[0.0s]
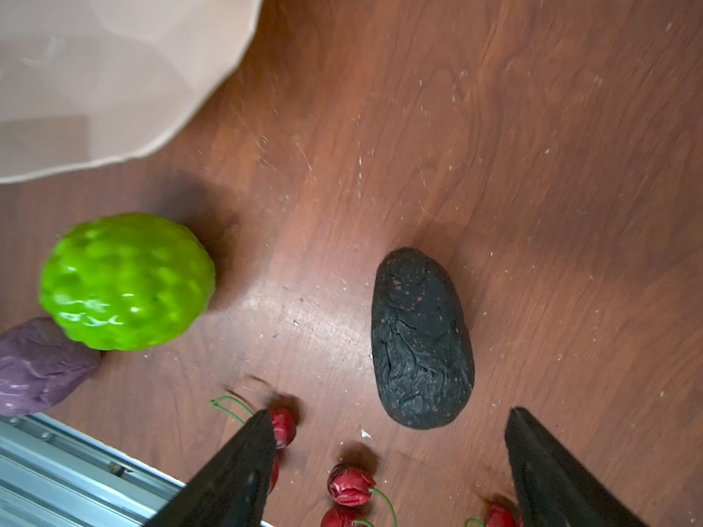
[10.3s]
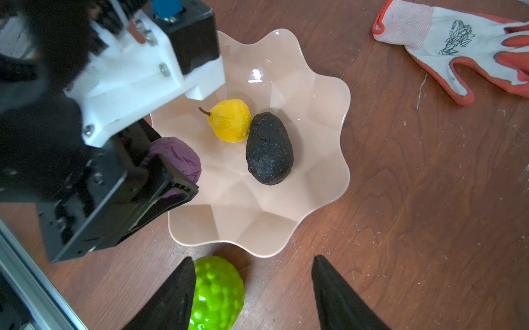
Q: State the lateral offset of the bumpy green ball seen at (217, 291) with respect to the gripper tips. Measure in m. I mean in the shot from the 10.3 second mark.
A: 0.04 to the left
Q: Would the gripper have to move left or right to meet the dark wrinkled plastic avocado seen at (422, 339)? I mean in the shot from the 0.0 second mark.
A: right
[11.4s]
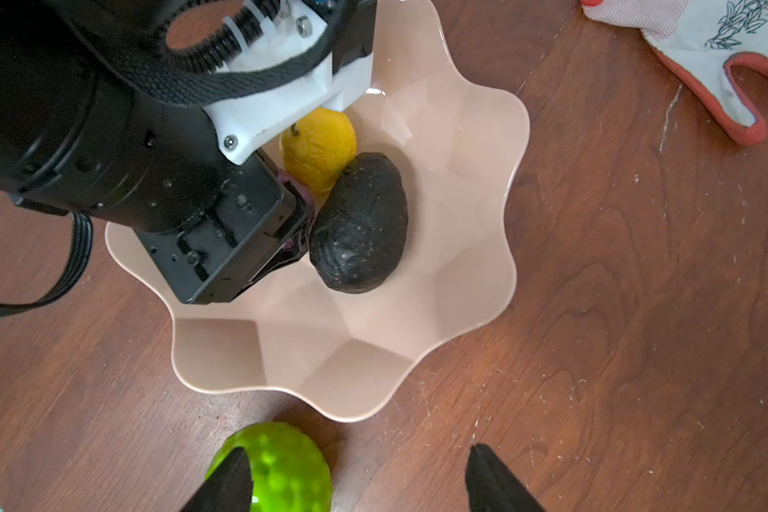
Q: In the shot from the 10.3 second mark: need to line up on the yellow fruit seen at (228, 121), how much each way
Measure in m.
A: 0.03 to the left, 0.02 up
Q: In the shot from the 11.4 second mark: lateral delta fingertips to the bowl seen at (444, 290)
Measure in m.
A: 0.06 to the right
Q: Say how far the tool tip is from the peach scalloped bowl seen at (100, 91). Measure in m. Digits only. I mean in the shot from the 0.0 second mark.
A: 0.24
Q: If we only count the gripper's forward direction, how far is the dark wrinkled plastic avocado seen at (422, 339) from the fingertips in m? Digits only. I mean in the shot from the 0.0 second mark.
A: 0.05
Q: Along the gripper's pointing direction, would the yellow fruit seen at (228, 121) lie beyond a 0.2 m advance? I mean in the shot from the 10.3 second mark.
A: No
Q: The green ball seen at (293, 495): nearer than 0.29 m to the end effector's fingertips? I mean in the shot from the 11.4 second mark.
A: Yes
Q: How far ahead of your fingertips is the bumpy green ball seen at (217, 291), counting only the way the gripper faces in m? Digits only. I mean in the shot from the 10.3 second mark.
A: 0.05
